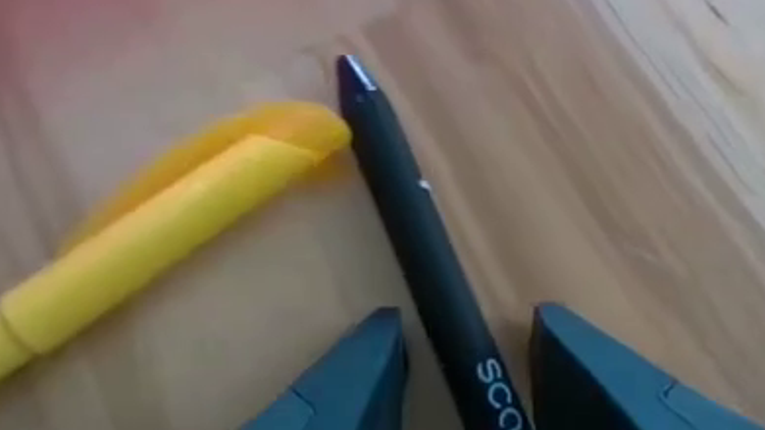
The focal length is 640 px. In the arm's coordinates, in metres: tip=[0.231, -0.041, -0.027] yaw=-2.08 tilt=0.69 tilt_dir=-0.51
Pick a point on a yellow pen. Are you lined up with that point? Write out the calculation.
Yellow pen: pixel (134, 240)
Going straight down, the gripper lands at: (458, 333)
Gap right in the picture ≈ -0.048 m
Gap up in the picture ≈ 0.010 m
Picture right, in the arm's axes = (cos(yaw), sin(yaw)) = (cos(-2.08), sin(-2.08)) = (-0.487, -0.873)
Picture up, in the arm's axes = (-sin(yaw), cos(yaw)) = (0.873, -0.487)
Move = gap right × picture right + gap up × picture up = -0.048 × (-0.487, -0.873) + 0.010 × (0.873, -0.487) = (0.032, 0.037) m
New position = tip + move = (0.231, -0.041) + (0.032, 0.037) = (0.263, -0.004) m
Length of the move = √(0.032² + 0.037²) = 0.049 m
Lined up (within 0.02 m)? 0.049 ≥ 0.02, so no
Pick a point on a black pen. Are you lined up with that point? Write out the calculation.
Black pen: pixel (436, 287)
Going straight down, the gripper lands at: (458, 333)
Gap right in the picture ≈ -0.005 m
Gap up in the picture ≈ 0.004 m
Picture right, in the arm's axes = (cos(yaw), sin(yaw)) = (cos(-2.08), sin(-2.08)) = (-0.487, -0.873)
Picture up, in the arm's axes = (-sin(yaw), cos(yaw)) = (0.873, -0.487)
Move = gap right × picture right + gap up × picture up = -0.005 × (-0.487, -0.873) + 0.004 × (0.873, -0.487) = (0.006, 0.002) m
New position = tip + move = (0.231, -0.041) + (0.006, 0.002) = (0.237, -0.039) m
Length of the move = √(0.006² + 0.002²) = 0.006 m
Lined up (within 0.02 m)? 0.006 < 0.02, so yes
